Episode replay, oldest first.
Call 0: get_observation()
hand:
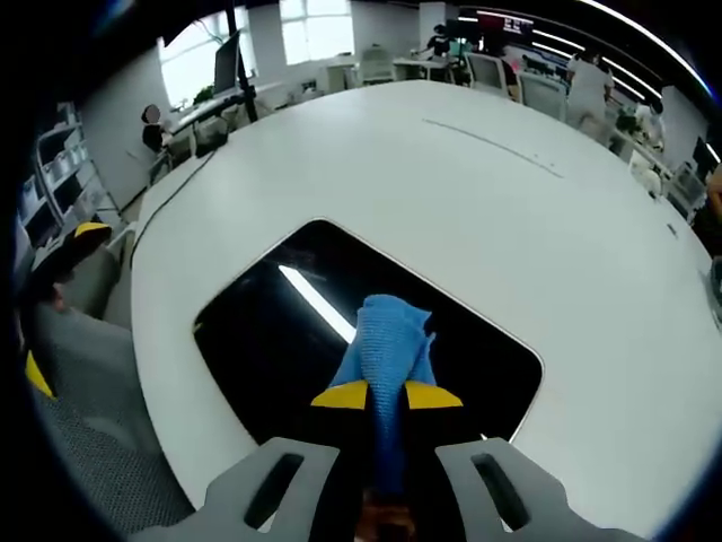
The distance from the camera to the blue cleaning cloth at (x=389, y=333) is 10.9 cm.
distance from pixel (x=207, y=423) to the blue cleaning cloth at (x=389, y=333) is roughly 14.4 cm
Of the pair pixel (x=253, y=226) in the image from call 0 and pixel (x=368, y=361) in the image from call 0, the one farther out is pixel (x=253, y=226) in the image from call 0.
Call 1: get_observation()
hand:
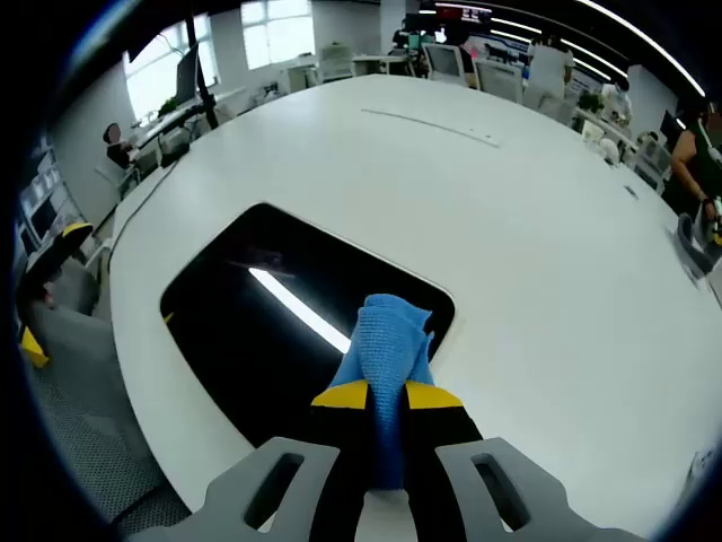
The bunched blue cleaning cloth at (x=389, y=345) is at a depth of 10.9 cm.
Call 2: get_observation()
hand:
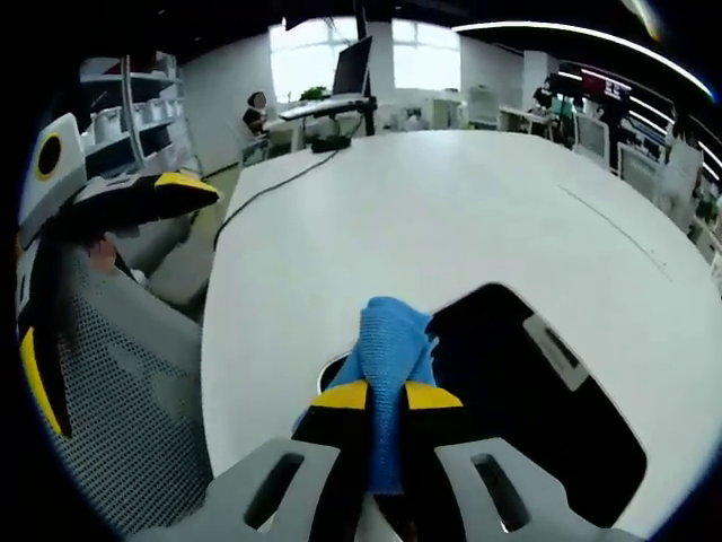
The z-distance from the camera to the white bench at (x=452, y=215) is 25.6 cm.
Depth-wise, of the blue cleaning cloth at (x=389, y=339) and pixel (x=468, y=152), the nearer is the blue cleaning cloth at (x=389, y=339).
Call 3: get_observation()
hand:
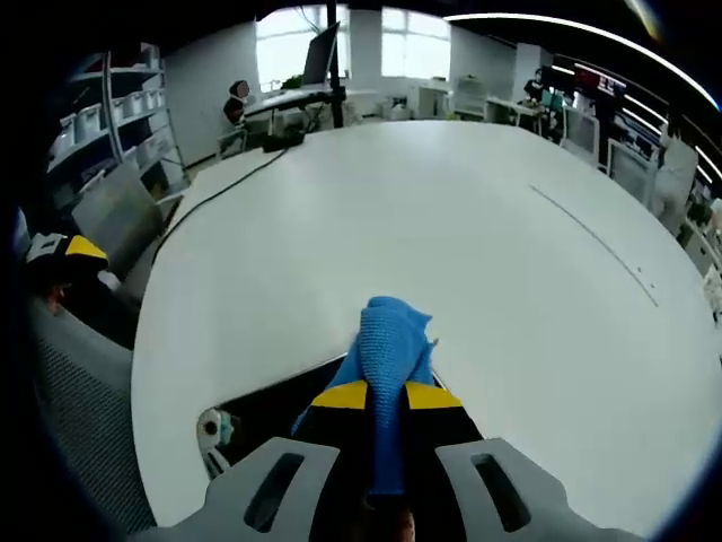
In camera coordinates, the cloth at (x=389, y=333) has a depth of 11.2 cm.
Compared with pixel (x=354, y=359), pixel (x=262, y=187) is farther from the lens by 19.5 cm.
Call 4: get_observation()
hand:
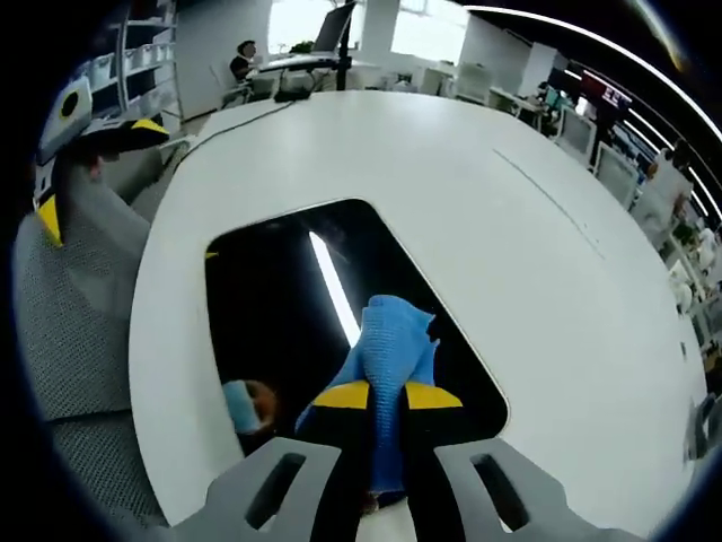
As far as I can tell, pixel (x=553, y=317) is 17.1 cm from the camera.
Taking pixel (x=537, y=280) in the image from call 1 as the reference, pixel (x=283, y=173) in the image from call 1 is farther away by 9.8 cm.
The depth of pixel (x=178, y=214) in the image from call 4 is 19.1 cm.
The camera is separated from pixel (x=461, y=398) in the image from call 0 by 11.6 cm.
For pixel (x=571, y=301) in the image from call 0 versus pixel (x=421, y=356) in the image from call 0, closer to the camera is pixel (x=421, y=356) in the image from call 0.
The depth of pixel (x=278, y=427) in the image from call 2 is 11.1 cm.
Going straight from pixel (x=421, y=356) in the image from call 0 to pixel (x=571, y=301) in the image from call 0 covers 14.6 cm.
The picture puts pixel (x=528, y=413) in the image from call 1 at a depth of 11.0 cm.
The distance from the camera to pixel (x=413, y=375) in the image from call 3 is 10.9 cm.
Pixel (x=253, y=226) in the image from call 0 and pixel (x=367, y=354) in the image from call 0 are 19.1 cm apart.
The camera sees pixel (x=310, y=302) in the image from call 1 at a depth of 15.7 cm.
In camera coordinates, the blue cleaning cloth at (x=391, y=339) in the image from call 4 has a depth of 11.1 cm.
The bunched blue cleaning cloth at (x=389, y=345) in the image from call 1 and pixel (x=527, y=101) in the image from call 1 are 199.2 cm apart.
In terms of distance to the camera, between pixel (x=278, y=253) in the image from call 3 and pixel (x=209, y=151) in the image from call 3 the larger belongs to pixel (x=209, y=151) in the image from call 3.
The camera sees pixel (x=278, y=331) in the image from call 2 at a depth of 16.0 cm.
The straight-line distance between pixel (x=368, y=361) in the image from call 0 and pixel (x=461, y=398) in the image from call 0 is 6.1 cm.
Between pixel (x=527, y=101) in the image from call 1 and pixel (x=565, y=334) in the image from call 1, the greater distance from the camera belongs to pixel (x=527, y=101) in the image from call 1.
